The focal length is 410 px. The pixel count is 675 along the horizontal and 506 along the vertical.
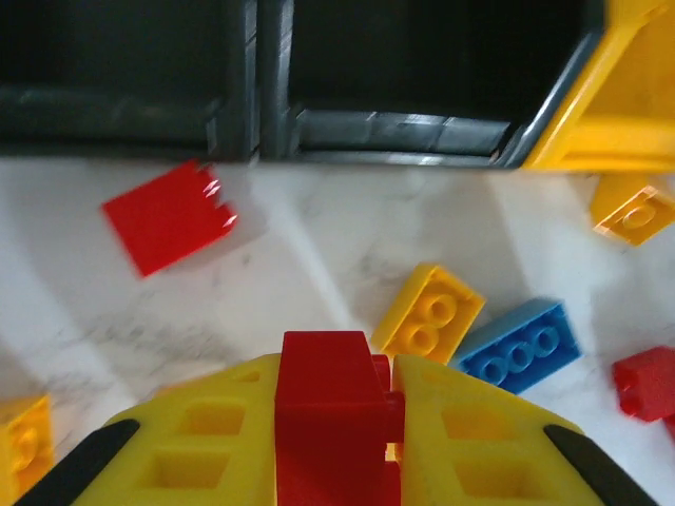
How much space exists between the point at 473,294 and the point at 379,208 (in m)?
0.061

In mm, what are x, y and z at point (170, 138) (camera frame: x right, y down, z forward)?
(-63, -43, 156)

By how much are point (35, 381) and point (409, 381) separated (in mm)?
175

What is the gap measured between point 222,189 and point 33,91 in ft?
0.252

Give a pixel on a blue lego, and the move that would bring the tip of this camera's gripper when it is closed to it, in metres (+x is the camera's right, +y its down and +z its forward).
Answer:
(520, 353), offset (0.090, 0.021, 0.108)

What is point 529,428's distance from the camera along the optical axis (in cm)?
6.3

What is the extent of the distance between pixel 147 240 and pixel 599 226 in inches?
9.08

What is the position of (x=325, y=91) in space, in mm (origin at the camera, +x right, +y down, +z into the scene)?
(-5, -77, 198)

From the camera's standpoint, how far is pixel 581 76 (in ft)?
0.511

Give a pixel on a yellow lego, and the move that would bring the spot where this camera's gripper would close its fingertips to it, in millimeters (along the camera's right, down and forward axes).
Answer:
(431, 312), offset (44, -1, 98)

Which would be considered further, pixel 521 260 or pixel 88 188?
pixel 521 260

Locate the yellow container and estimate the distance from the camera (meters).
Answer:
(606, 127), 0.181 meters

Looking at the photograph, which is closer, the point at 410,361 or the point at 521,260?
the point at 410,361

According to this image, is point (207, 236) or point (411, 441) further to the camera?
point (207, 236)

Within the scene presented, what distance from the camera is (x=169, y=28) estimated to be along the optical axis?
182mm

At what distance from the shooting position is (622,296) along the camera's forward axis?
240 mm

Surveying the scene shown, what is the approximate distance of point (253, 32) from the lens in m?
0.128

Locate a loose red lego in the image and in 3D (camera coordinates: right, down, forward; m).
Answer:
(170, 217), at (-0.063, -0.013, 0.156)

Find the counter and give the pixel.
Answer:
(316,242)

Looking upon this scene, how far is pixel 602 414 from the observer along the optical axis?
0.237m

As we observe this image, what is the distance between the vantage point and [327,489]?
75 millimetres

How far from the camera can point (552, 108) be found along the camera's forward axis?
166 millimetres
